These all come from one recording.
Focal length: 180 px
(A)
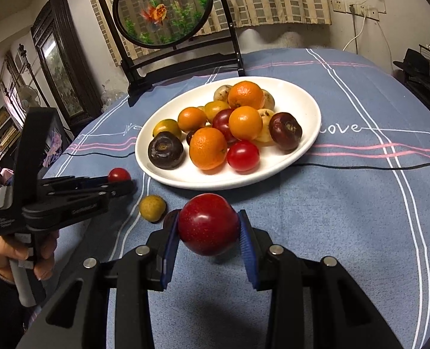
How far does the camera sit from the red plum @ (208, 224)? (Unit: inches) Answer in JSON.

{"estimate_in": 3.9}

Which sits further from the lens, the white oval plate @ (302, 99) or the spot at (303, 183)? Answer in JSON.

{"estimate": "white oval plate @ (302, 99)"}

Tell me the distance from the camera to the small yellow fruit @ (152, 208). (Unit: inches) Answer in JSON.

{"estimate_in": 6.9}

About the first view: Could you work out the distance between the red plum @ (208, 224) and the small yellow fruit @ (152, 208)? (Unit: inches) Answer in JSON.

{"estimate_in": 3.8}

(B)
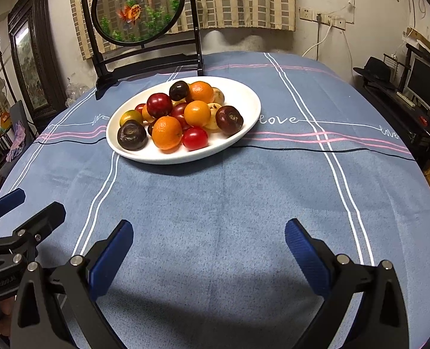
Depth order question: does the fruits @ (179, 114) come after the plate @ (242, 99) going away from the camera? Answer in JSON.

{"estimate": false}

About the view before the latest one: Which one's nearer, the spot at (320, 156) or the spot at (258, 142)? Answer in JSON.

{"estimate": "spot at (320, 156)"}

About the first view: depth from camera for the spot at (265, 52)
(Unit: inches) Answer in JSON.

{"estimate_in": 20.0}

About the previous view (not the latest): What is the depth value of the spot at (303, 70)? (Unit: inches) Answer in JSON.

{"estimate_in": 13.2}

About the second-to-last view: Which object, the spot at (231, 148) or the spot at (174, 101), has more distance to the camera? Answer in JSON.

{"estimate": "spot at (174, 101)"}

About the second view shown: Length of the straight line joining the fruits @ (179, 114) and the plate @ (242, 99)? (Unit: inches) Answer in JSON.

{"estimate_in": 4.8}

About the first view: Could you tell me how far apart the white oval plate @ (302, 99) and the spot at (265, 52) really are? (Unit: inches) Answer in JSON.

{"estimate_in": 16.7}

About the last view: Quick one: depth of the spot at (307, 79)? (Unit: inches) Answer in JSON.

{"estimate_in": 14.9}

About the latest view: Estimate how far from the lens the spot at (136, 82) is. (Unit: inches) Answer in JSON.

{"estimate_in": 18.9}

